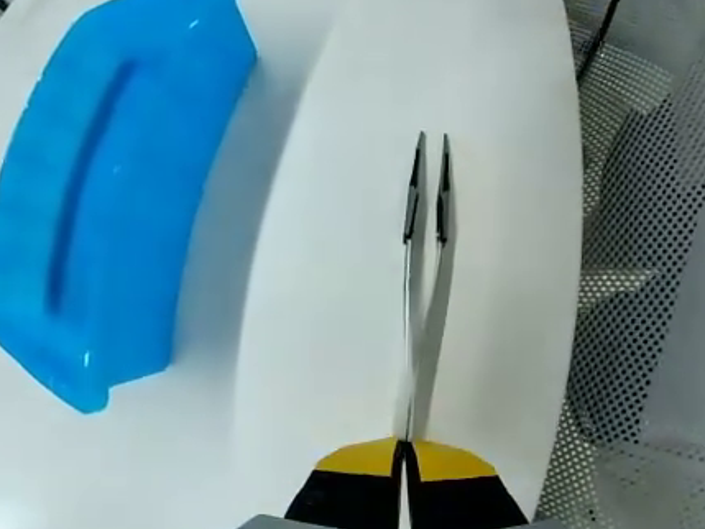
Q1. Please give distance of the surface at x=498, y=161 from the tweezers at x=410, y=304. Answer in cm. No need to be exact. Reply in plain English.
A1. The distance separating the surface at x=498, y=161 and the tweezers at x=410, y=304 is roughly 7 centimetres.

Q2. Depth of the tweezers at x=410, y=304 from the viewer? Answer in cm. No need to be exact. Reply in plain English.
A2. From where the picture was taken, the tweezers at x=410, y=304 is about 13 centimetres away.

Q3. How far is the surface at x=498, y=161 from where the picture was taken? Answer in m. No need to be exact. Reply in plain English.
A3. The estimated depth of the surface at x=498, y=161 from the camera is 0.13 metres.

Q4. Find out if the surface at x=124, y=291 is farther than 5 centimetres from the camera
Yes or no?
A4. Yes.

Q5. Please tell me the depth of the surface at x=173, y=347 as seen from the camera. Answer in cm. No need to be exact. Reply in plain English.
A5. The camera sees the surface at x=173, y=347 at a depth of 13 centimetres.

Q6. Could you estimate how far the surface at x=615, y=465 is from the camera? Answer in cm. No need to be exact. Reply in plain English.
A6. The camera sees the surface at x=615, y=465 at a depth of 10 centimetres.

